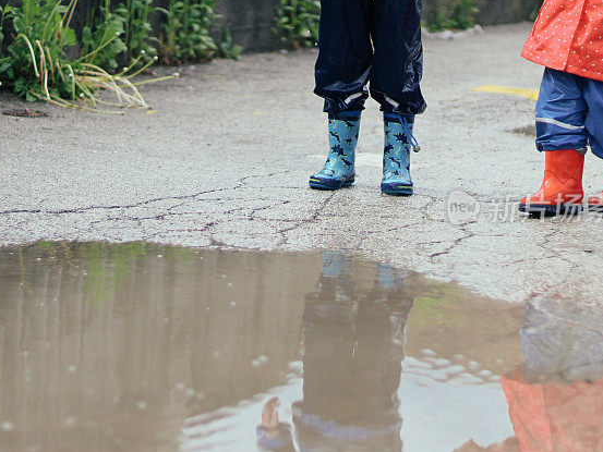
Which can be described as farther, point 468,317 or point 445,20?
point 445,20

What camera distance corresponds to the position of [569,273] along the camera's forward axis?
2.67 m

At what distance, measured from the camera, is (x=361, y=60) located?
3.53 metres

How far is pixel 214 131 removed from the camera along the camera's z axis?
186 inches

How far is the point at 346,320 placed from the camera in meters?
2.29

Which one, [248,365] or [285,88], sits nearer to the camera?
[248,365]

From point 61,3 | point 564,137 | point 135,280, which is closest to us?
point 135,280

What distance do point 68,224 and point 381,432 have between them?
150 cm

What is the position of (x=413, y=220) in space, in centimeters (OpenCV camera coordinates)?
(35, -2, 318)

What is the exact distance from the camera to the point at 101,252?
2.71 metres

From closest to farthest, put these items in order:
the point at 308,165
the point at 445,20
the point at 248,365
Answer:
the point at 248,365
the point at 308,165
the point at 445,20

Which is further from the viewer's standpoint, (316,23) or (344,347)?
(316,23)

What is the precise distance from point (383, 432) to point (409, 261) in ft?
3.41

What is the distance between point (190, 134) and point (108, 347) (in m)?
2.62

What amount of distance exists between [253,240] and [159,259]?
0.33 metres

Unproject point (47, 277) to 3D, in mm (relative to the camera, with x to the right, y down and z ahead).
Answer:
(-634, 128, 2477)

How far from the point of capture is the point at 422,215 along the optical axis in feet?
10.7

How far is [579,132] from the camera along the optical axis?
328cm

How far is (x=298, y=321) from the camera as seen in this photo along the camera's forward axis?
7.46ft

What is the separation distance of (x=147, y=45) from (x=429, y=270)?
4067mm

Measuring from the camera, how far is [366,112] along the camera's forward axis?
539 cm

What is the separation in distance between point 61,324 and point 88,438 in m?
0.55

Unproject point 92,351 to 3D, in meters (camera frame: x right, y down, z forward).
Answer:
(-0.43, 0.26, 2.03)
